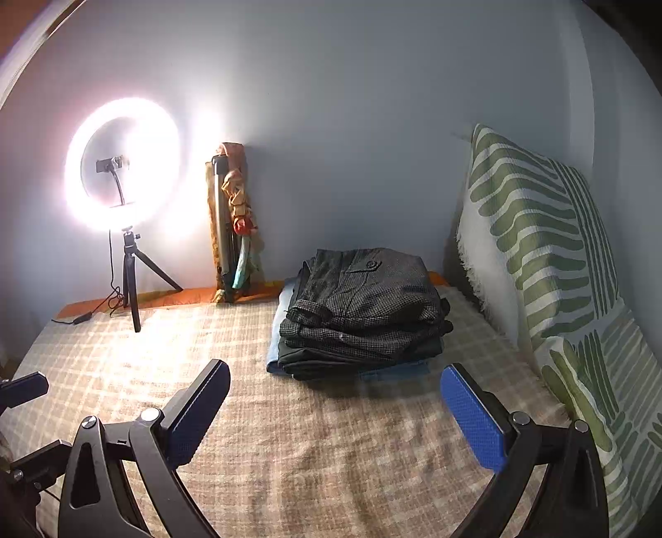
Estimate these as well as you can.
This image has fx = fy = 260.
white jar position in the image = not in view
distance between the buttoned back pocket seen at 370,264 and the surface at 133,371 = 45.9 centimetres
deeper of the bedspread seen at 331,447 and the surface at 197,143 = the surface at 197,143
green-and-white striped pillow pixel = 538,240
